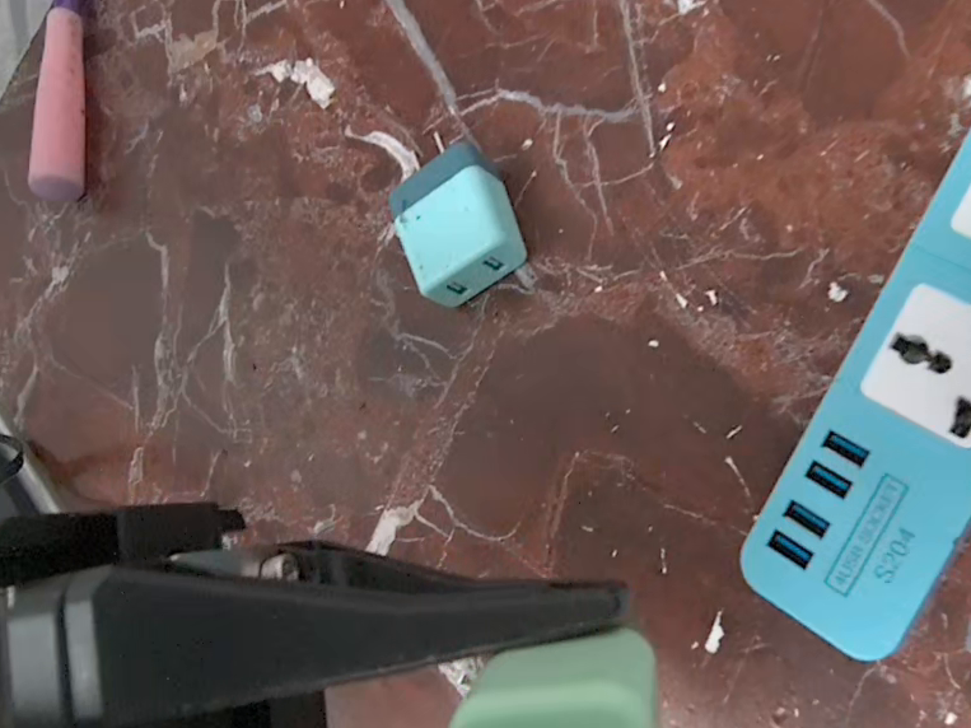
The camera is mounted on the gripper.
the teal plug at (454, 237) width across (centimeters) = 4.6
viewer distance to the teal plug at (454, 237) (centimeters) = 32.5
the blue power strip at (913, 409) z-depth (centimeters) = 24.1
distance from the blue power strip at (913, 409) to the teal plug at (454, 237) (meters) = 0.173
